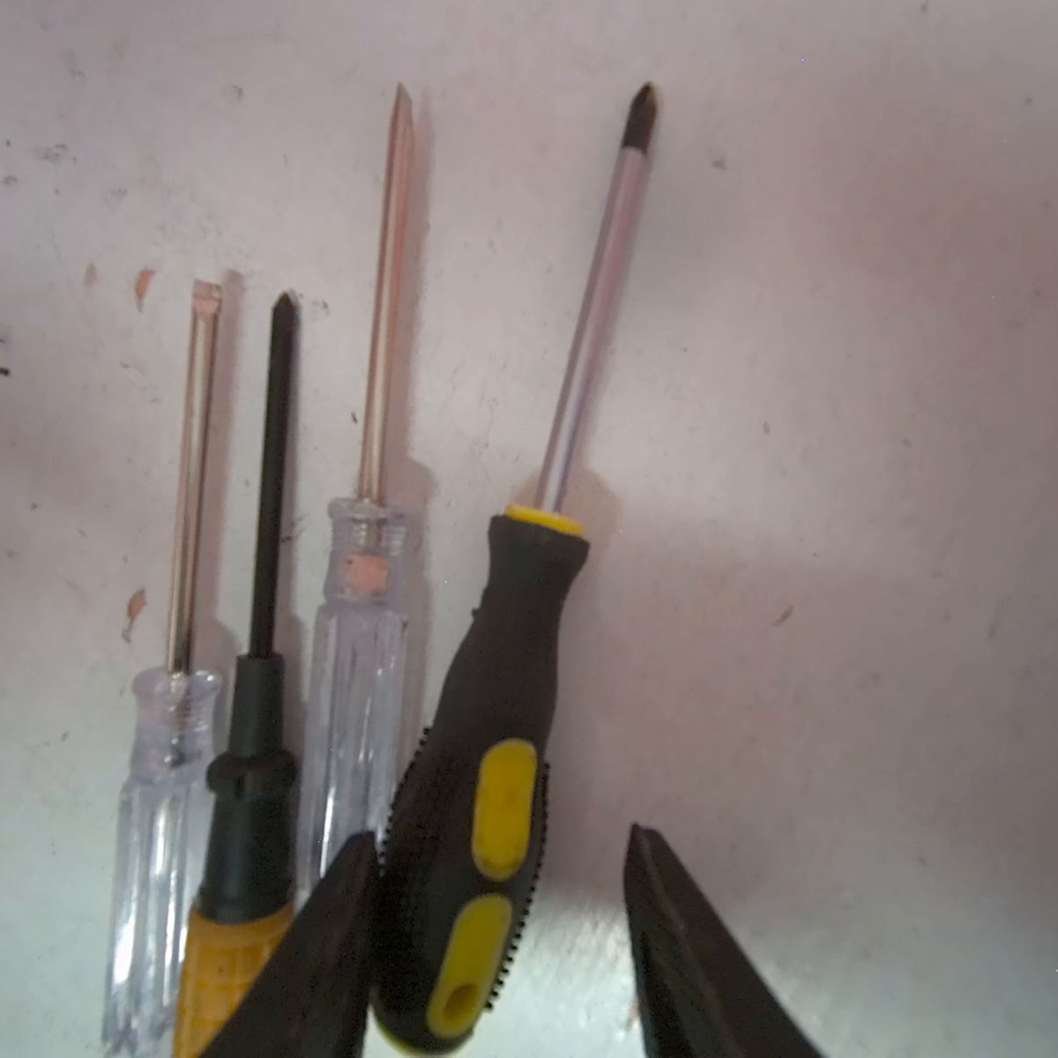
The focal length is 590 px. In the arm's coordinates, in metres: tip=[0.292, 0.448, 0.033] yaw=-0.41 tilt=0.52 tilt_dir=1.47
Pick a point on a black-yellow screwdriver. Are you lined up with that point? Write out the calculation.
Black-yellow screwdriver: pixel (466, 824)
Going straight down, the gripper lands at: (488, 864)
Gap right in the picture: about -0.003 m
Gap up in the picture: about 0.007 m
Picture right, in the arm's axes = (cos(yaw), sin(yaw)) = (cos(-0.41), sin(-0.41)) = (0.917, -0.399)
Picture up, in the arm's axes = (-sin(yaw), cos(yaw)) = (0.399, 0.917)
Move = gap right * picture right + gap up * picture up = -0.003 * (0.917, -0.399) + 0.007 * (0.399, 0.917) = (0.000, 0.008) m
Target = tip + move = (0.292, 0.448) + (0.000, 0.008) = (0.292, 0.456) m
Length of the move = sqrt(0.000^2 + 0.008^2) = 0.008 m
Lined up (within 0.02 m)? 0.008 < 0.02, so yes
